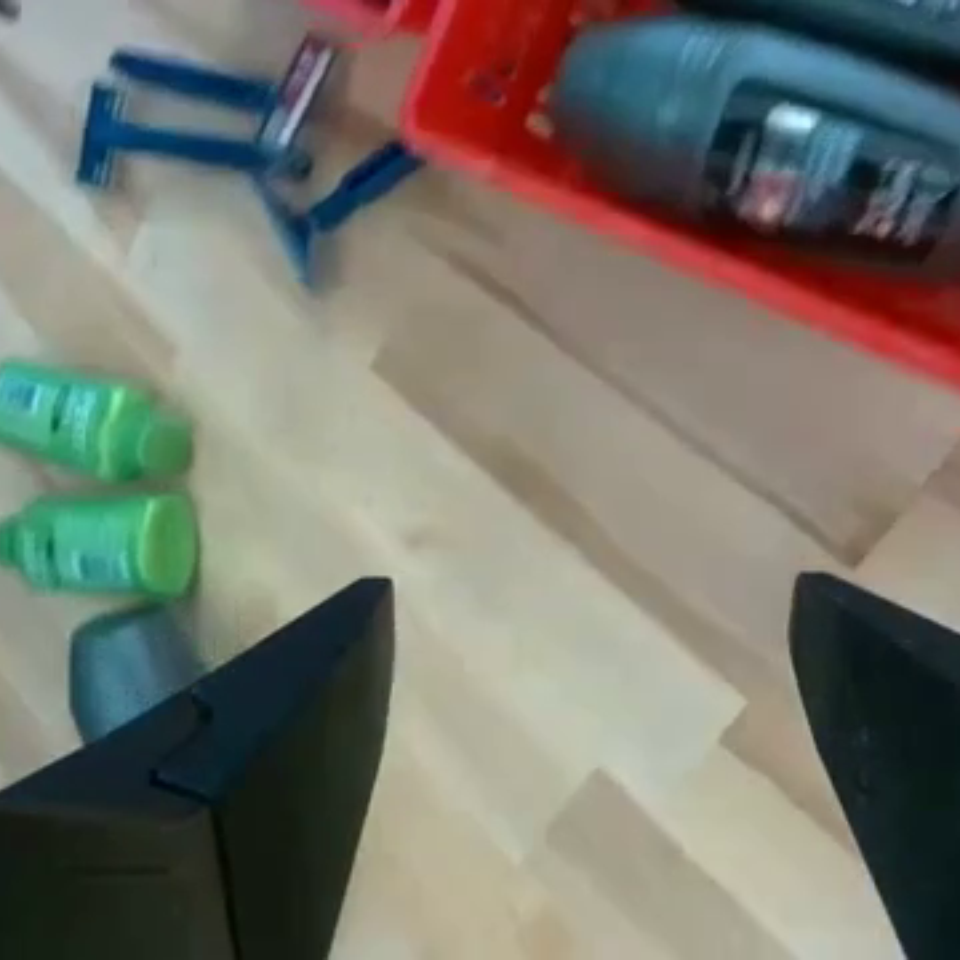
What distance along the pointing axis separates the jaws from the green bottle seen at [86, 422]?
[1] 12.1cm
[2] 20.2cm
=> [2]
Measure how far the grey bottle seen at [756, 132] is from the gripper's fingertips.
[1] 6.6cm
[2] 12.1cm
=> [2]
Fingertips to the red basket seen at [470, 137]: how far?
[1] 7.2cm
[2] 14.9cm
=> [2]
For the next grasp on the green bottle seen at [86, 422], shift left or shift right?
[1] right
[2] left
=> [2]
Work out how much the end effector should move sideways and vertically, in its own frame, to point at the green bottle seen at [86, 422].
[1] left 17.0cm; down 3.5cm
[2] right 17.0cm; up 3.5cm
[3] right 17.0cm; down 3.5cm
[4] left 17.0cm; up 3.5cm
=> [1]
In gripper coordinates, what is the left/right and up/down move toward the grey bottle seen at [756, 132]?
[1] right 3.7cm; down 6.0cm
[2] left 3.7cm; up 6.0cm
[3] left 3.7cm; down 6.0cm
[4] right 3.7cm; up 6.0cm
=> [4]
